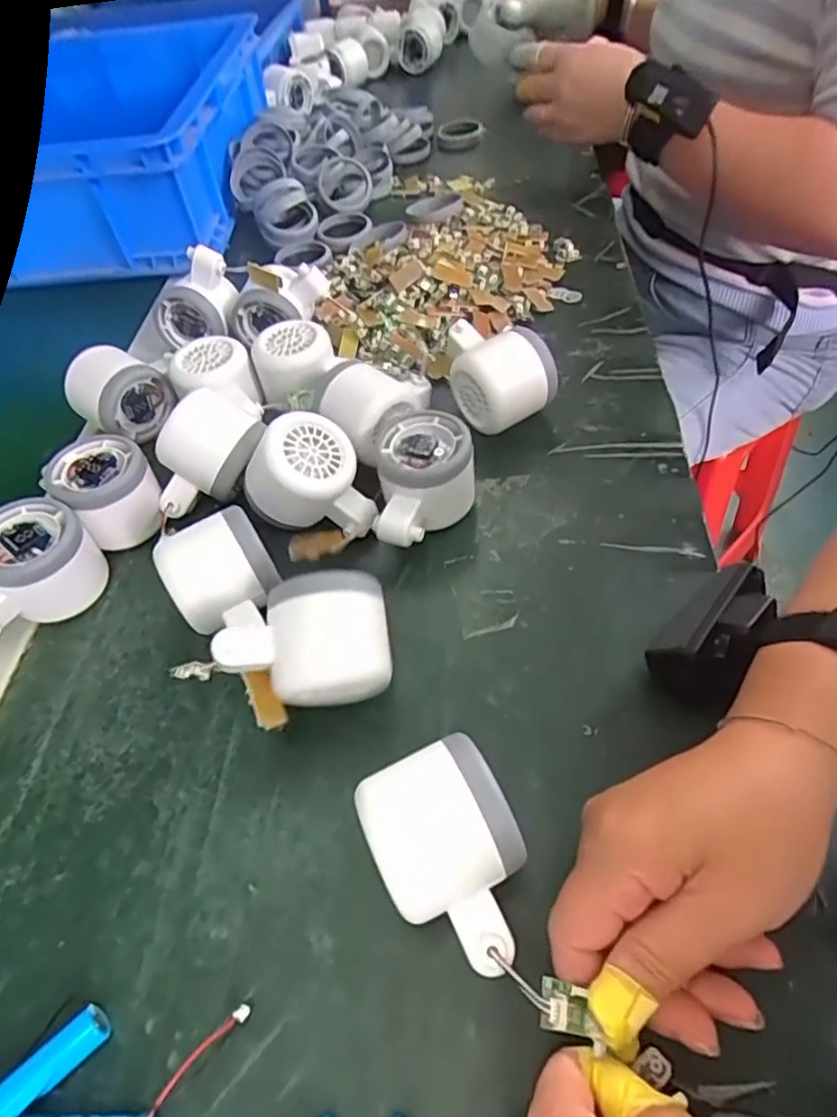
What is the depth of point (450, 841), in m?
0.23
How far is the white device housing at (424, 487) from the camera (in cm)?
37.6
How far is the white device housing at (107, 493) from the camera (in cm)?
40.0
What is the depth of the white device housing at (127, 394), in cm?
45.2
